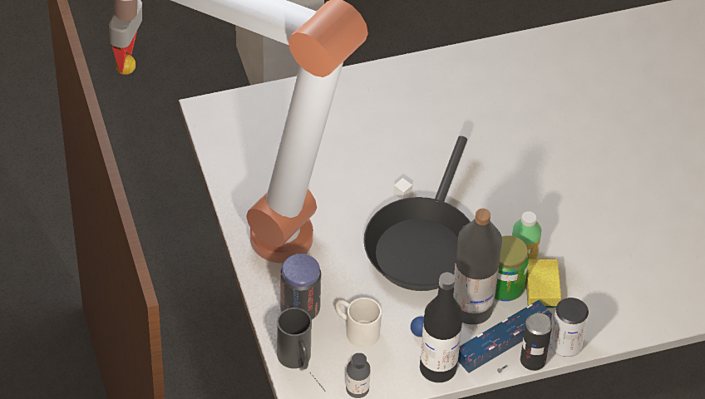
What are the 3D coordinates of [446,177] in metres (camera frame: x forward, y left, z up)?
(4.713, -0.200, 0.047)

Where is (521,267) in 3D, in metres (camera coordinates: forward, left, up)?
(4.499, -0.346, -0.138)

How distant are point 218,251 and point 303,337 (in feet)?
3.88

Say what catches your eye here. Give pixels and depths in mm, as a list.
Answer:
- mug (362, 321): 4533 mm
- can (569, 327): 4412 mm

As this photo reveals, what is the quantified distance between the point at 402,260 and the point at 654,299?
0.53 meters

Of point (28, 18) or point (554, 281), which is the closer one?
point (554, 281)

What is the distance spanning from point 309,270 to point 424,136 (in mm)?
556

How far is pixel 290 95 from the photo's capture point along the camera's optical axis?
16.146 feet

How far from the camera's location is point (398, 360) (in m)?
4.48

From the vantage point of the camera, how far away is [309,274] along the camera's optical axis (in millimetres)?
4437

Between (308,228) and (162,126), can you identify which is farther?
(162,126)

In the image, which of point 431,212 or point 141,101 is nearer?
point 431,212

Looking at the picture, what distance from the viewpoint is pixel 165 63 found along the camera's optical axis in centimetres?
592.2

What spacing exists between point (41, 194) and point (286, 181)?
1.37 m

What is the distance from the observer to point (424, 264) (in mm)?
4629

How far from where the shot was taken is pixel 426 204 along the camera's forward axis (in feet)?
15.40

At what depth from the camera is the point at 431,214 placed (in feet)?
15.41

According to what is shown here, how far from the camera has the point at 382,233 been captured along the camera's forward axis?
467.5 centimetres
